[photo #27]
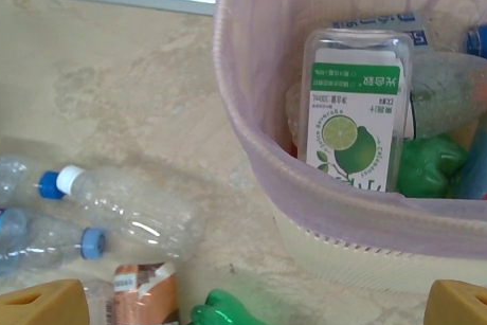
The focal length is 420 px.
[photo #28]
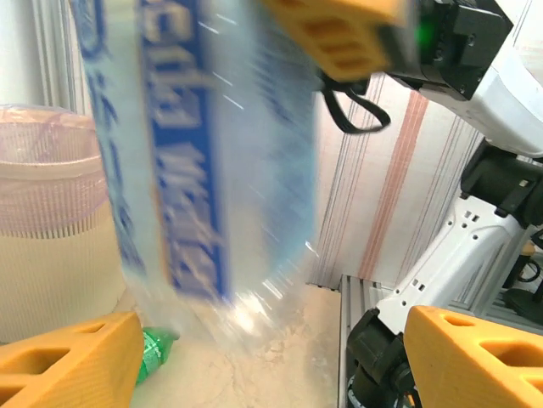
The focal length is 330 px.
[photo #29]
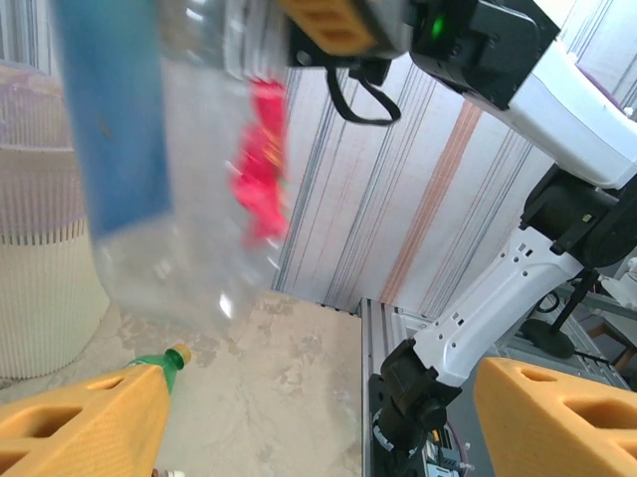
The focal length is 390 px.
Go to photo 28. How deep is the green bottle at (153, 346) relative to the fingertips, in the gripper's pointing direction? 0.253 m
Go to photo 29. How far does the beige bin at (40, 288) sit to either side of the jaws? left: 0.284 m
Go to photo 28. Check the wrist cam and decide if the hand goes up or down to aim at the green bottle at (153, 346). down
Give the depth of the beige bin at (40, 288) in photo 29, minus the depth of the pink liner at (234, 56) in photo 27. 0.218 m
